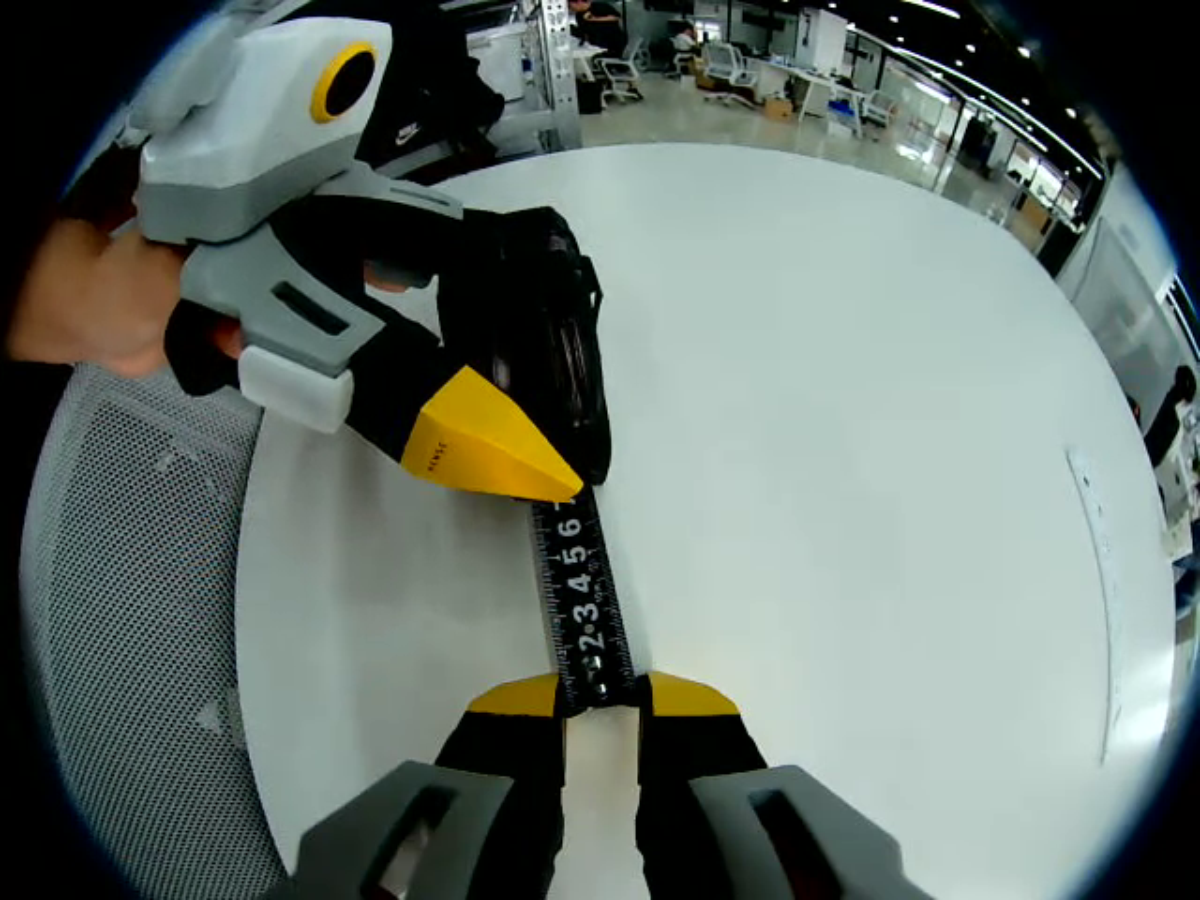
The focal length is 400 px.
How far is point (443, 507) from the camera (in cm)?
15.5
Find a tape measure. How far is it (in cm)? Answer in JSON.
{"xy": [585, 627], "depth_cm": 11.0}
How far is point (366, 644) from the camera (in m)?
0.133
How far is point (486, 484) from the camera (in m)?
0.103
